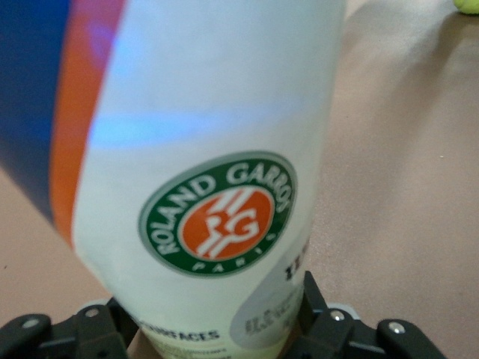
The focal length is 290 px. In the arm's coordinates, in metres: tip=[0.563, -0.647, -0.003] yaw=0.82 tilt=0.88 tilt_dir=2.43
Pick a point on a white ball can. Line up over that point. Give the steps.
White ball can: at (209, 149)
Going straight down, the gripper lands at: (223, 292)
Gap right in the picture ≈ 0.012 m (as if seen from straight overhead; perspective puts the point's pixel left of the landing spot)
Gap up in the picture ≈ -0.028 m (as if seen from straight overhead; perspective puts the point's pixel above the landing spot)
Picture right, in the arm's axes = (cos(yaw), sin(yaw)) = (cos(0.82), sin(0.82)) = (0.682, 0.731)
Picture up, in the arm's axes = (-sin(yaw), cos(yaw)) = (-0.731, 0.682)
Move = gap right × picture right + gap up × picture up = 0.012 × (0.682, 0.731) + (-0.028) × (-0.731, 0.682) = (0.029, -0.010) m
Goal = tip + move = (0.563, -0.647) + (0.029, -0.010) = (0.592, -0.657) m
Length of the move = √(0.029² + (-0.010)²) = 0.031 m
Lined up before moving (within 0.02 m)? 0.031 ≥ 0.02, so no
